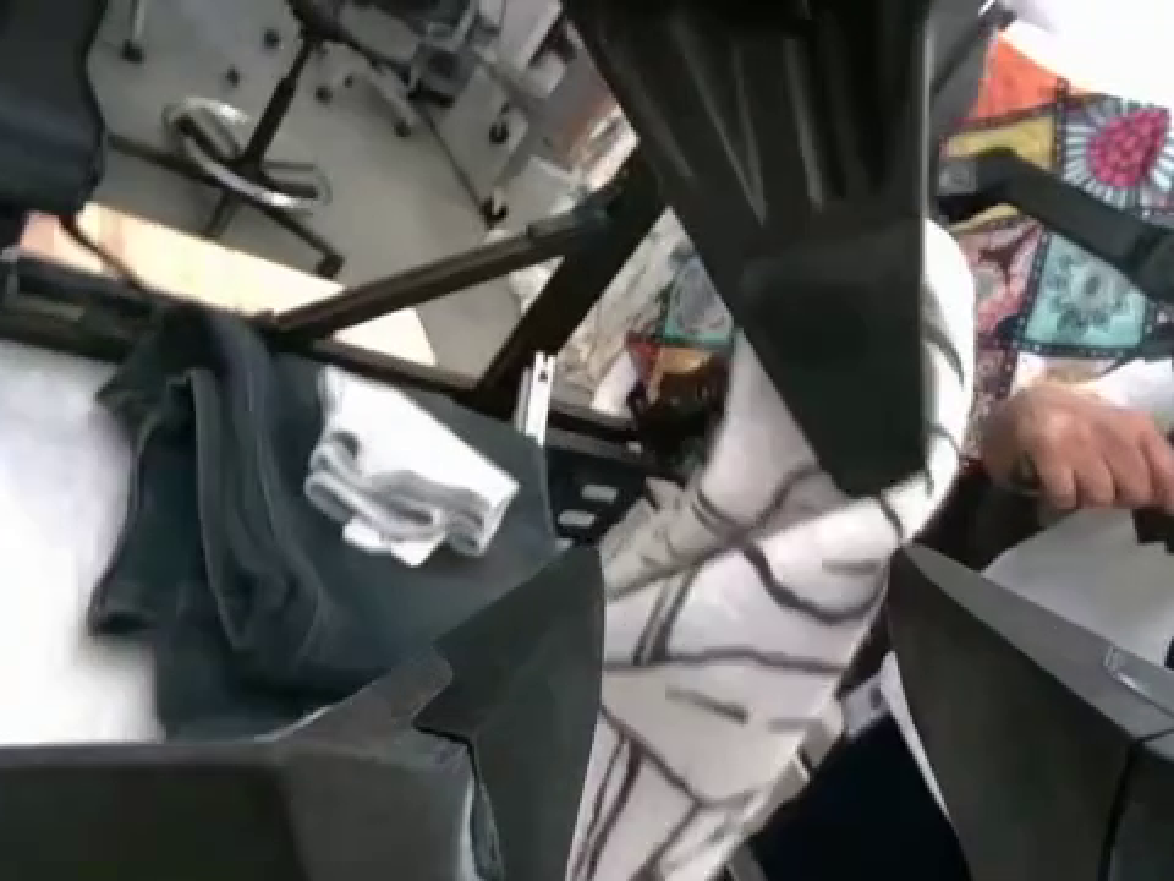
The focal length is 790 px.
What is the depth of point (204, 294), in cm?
59.6
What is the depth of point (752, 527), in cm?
12.8
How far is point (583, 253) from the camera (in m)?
0.617
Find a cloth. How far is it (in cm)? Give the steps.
Pixel: (402, 480)
Opposite edges: (324, 425), (483, 551)
Apparent size = √((483 − 324)² + (551 − 425)²) = 203 px
Actual size ≈ 12.0 cm
Depth = focal length × actual size ÷ apparent size = 790 × 12.0 ÷ 203 = 46.7 cm
